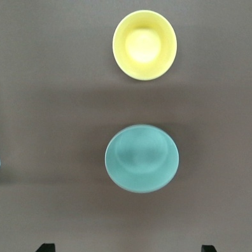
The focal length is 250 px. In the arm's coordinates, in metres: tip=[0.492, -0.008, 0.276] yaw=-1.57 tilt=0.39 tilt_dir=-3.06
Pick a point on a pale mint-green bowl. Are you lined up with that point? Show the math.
Pale mint-green bowl: at (142, 158)
Where the gripper would land: (132, 115)
Gap right in the image ≈ 0.014 m
Gap up in the image ≈ -0.081 m
Image right, in the arm's axes = (cos(yaw), sin(yaw)) = (cos(-1.57), sin(-1.57)) = (0.001, -1.000)
Image up, in the arm's axes = (-sin(yaw), cos(yaw)) = (1.000, 0.001)
Move = gap right × image right + gap up × image up = 0.014 × (0.001, -1.000) + (-0.081) × (1.000, 0.001) = (-0.081, -0.014) m
Goal = tip + move = (0.492, -0.008) + (-0.081, -0.014) = (0.411, -0.022) m
Distance to move = √((-0.081)² + (-0.014)²) = 0.082 m
Lined up (within 0.02 m)? 0.082 ≥ 0.02, so no
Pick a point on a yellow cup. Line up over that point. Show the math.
Yellow cup: at (144, 44)
Where the gripper would land: (132, 115)
Gap right in the image ≈ 0.021 m
Gap up in the image ≈ 0.109 m
Image right, in the arm's axes = (cos(yaw), sin(yaw)) = (cos(-1.57), sin(-1.57)) = (0.001, -1.000)
Image up, in the arm's axes = (-sin(yaw), cos(yaw)) = (1.000, 0.001)
Move = gap right × image right + gap up × image up = 0.021 × (0.001, -1.000) + 0.109 × (1.000, 0.001) = (0.109, -0.021) m
Goal = tip + move = (0.492, -0.008) + (0.109, -0.021) = (0.601, -0.029) m
Distance to move = √(0.109² + (-0.021)²) = 0.111 m
Lined up to begin with (within 0.02 m)? 0.111 ≥ 0.02, so no
